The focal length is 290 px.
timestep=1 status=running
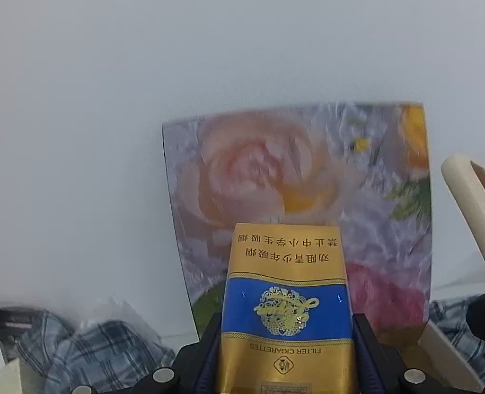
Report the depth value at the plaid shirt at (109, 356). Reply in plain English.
11.1 inches.
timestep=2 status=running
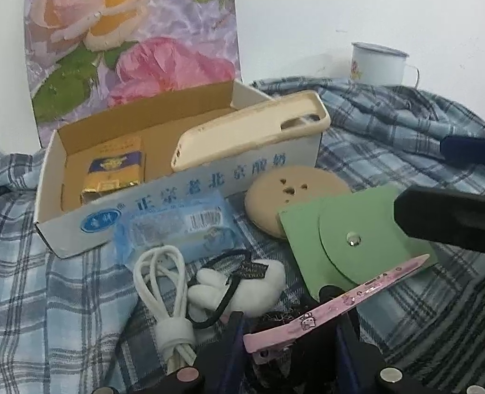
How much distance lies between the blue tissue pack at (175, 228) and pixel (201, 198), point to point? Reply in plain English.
Best guess: 1.1 inches.
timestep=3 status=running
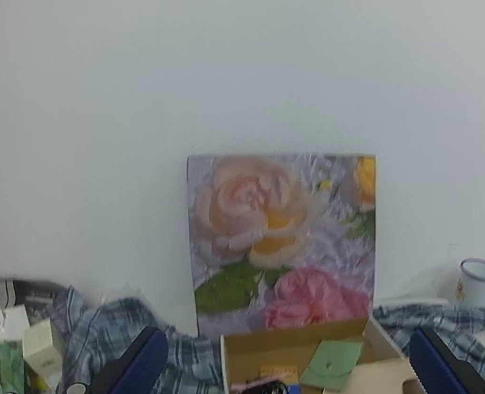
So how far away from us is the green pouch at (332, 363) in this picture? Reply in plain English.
Somewhere near 13.2 inches.
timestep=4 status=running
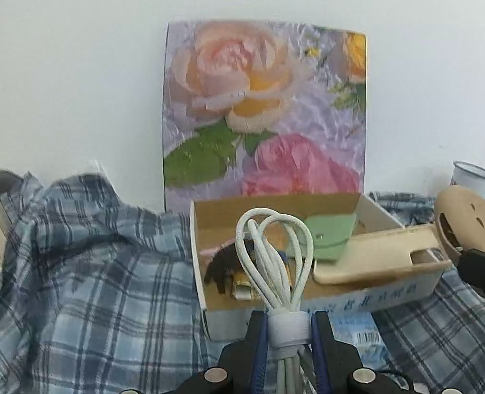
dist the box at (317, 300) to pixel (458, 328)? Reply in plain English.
Somewhere around 6.0 inches.
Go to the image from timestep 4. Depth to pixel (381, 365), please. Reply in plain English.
Its depth is about 7.0 inches.
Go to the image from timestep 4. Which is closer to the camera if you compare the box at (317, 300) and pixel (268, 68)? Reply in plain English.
That's the box at (317, 300).
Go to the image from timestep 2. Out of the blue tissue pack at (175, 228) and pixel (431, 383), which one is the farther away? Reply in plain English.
Probably the blue tissue pack at (175, 228).
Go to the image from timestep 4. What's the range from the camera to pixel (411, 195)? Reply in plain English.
Its depth is about 16.9 inches.
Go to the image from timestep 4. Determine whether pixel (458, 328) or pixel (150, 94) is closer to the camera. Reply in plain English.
Pixel (458, 328) is closest.
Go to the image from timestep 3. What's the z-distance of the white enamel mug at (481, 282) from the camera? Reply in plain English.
Roughly 15.1 inches.
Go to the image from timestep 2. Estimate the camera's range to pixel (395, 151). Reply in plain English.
11.5 inches or so.
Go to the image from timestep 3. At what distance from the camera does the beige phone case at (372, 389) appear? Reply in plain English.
Somewhere near 10.8 inches.
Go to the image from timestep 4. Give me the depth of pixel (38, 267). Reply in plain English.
Roughly 10.0 inches.
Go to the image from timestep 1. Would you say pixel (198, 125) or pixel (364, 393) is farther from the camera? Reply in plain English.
Pixel (198, 125) is more distant.
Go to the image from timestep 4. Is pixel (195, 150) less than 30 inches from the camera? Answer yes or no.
Yes.
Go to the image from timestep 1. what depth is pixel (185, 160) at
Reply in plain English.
The depth is 12.0 inches.
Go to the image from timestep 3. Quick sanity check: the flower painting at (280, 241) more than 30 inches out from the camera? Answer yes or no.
No.
